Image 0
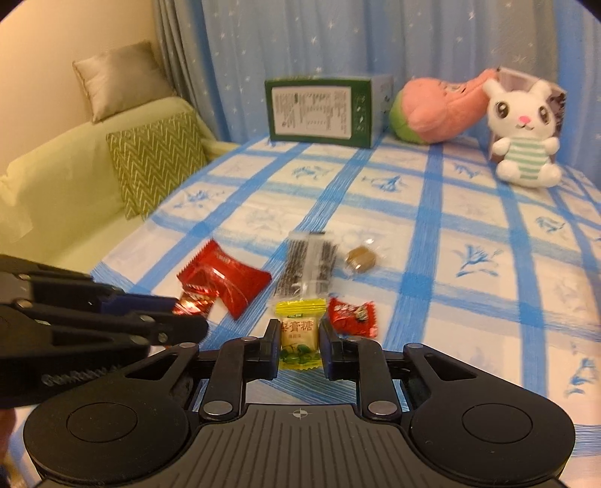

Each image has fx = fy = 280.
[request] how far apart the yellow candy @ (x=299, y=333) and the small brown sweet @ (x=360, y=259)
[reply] 12.6 centimetres
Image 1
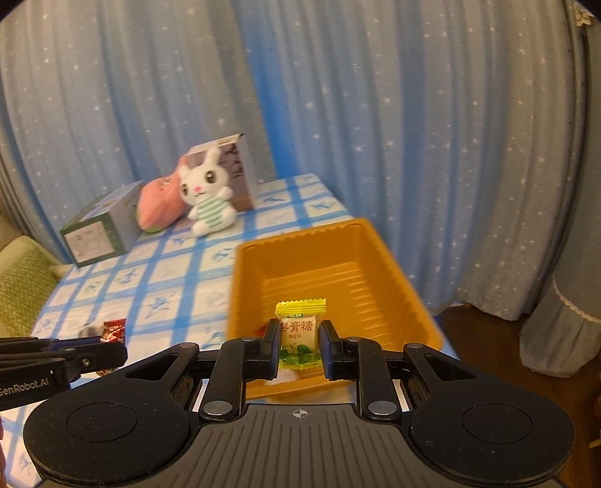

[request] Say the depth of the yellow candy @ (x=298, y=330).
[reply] 13.9 centimetres
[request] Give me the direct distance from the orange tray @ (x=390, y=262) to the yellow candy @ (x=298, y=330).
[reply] 24.2 centimetres
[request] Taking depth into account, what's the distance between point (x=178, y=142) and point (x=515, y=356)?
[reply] 164.5 centimetres
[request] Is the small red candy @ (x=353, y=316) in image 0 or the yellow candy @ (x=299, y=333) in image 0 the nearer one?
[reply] The yellow candy
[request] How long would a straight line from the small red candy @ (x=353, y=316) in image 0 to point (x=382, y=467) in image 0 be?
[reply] 15.4 centimetres
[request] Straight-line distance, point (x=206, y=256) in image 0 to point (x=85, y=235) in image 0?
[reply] 109.6 centimetres
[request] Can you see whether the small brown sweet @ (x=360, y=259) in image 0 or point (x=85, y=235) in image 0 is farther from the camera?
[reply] Point (x=85, y=235) in image 0
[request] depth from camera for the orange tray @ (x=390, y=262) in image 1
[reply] 34.8 centimetres
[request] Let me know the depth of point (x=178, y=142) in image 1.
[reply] 85.6 centimetres
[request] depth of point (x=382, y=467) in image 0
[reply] 3.9 centimetres
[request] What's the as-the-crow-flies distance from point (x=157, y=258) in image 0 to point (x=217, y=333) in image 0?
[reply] 13.4 centimetres
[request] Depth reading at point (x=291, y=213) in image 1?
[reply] 65.2 centimetres
